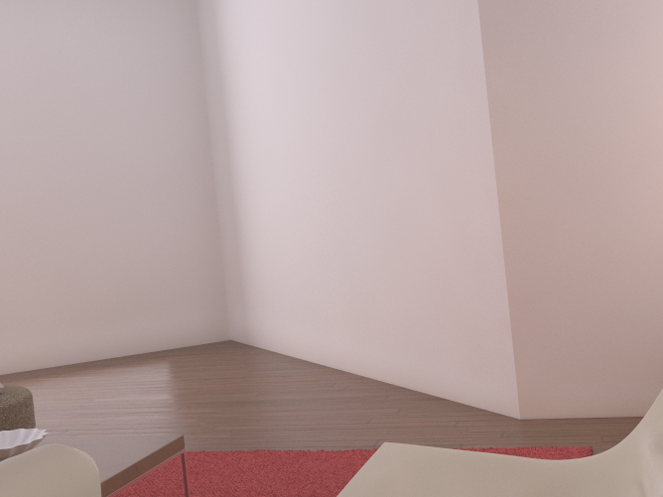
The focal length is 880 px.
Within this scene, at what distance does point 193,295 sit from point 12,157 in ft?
5.82

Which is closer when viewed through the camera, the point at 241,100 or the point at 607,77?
the point at 607,77

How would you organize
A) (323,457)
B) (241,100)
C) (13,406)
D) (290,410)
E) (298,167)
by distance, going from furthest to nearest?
(241,100) → (298,167) → (290,410) → (13,406) → (323,457)

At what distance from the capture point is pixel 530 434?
11.7ft

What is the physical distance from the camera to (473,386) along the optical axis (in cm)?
411

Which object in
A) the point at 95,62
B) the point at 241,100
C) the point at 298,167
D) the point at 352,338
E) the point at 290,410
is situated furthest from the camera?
the point at 95,62

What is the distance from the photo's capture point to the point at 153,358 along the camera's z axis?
6716 millimetres

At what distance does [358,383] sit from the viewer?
4.95 m

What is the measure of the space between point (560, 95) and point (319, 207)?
2.10 meters

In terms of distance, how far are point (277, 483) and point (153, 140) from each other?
4446mm

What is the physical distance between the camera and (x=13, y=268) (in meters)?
6.70

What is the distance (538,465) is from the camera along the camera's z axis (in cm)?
205

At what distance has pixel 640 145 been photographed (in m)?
3.58

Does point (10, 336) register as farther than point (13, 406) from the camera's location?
Yes

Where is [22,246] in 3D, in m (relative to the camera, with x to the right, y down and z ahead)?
(-2.37, -0.02, 6.72)

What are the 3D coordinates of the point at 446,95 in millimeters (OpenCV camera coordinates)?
(528, -705, 4038)

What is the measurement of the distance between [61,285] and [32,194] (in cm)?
73

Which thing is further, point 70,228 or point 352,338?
point 70,228

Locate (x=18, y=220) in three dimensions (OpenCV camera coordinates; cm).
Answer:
(-240, -21, 671)

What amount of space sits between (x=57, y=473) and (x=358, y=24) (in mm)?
4156

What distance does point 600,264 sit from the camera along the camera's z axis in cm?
366

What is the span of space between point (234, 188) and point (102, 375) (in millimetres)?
1735

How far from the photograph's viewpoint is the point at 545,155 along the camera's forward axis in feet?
12.1
